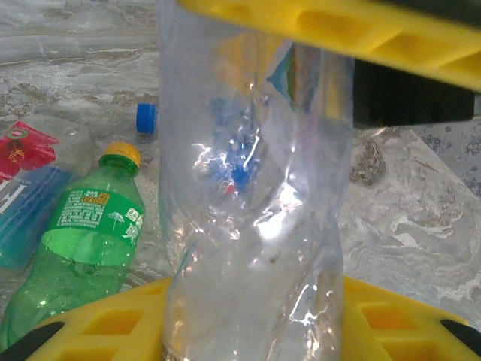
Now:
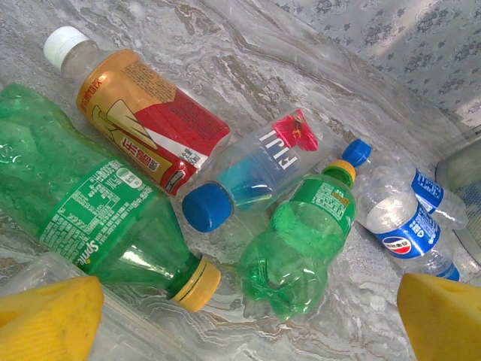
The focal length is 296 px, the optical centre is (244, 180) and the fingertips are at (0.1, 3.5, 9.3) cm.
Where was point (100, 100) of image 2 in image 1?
out of view
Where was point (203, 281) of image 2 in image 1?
out of view
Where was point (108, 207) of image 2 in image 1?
out of view
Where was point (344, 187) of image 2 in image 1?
[103, 180]
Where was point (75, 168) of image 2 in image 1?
out of view
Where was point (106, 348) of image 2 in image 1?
out of view
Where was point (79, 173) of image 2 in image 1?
out of view
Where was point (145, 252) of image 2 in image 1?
out of view
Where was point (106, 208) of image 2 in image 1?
out of view
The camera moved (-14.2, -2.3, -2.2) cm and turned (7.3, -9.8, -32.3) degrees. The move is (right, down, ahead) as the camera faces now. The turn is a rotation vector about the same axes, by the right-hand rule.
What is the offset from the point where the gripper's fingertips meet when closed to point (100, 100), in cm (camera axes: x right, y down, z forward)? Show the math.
Match in image 1: out of view, so can't triangulate
Depth by eye ≈ 18.4 cm
Right of the camera = (x - centre x) * depth / focal length = (100 - 244) * 18.4 / 296 = -9.0 cm
Down from the camera = (y - centre y) * depth / focal length = (100 - 180) * 18.4 / 296 = -5.0 cm
Offset = (right, down, depth) - fingertips = (-9.0, -5.0, 18.4) - (0.1, 3.5, 9.3) = (-9.1, -8.5, 9.1) cm
Is that point where the fingertips would close? no
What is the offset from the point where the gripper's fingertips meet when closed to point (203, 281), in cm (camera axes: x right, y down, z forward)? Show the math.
Match in image 1: out of view, so can't triangulate
Depth by eye ≈ 16.7 cm
Right of the camera = (x - centre x) * depth / focal length = (203 - 244) * 16.7 / 296 = -2.3 cm
Down from the camera = (y - centre y) * depth / focal length = (281 - 180) * 16.7 / 296 = 5.7 cm
Offset = (right, down, depth) - fingertips = (-2.3, 5.7, 16.7) - (0.1, 3.5, 9.3) = (-2.4, 2.2, 7.4) cm
Is that point where the fingertips would close? no
